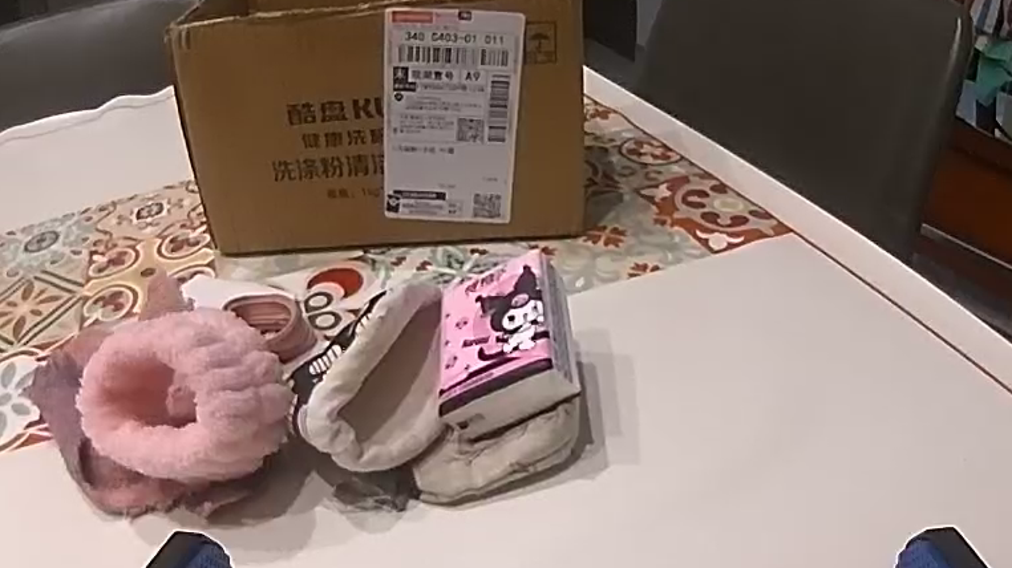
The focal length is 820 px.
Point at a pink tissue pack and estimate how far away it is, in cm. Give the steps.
Position in the image: (509, 365)
Endpoints: (441, 358), (569, 328)
Apparent size = √((569 - 441)² + (358 - 328)²) = 131 px
Real size ≈ 5.4 cm
Depth = focal length · real size / apparent size = 820 · 5.4 / 131 = 33.8 cm
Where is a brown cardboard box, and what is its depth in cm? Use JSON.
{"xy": [280, 59], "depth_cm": 41.0}
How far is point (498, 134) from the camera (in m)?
0.443
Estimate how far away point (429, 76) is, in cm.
42.2
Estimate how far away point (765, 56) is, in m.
0.651
